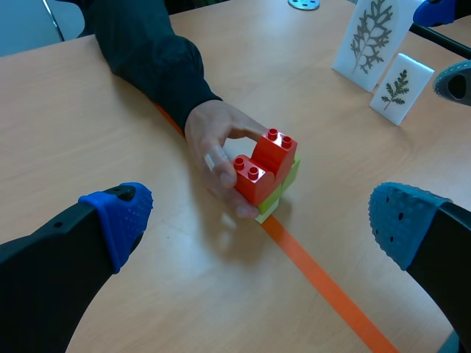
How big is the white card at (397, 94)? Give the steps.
Physical span ≈ 8.6 cm
Edge pixels: (384, 116), (417, 62)
Apparent span = √((417 - 384)² + (116 - 62)²) = 63 px
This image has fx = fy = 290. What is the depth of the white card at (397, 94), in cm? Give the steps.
Depth = focal length · physical span / apparent span = 290 · 8.6 / 63 = 39.6 cm
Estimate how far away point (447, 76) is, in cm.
17.2
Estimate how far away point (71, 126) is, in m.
0.38
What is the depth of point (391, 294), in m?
0.29
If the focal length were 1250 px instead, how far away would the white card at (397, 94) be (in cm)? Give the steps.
Depth = focal length · physical span / apparent span = 1250 · 8.6 / 63 = 170.6 cm
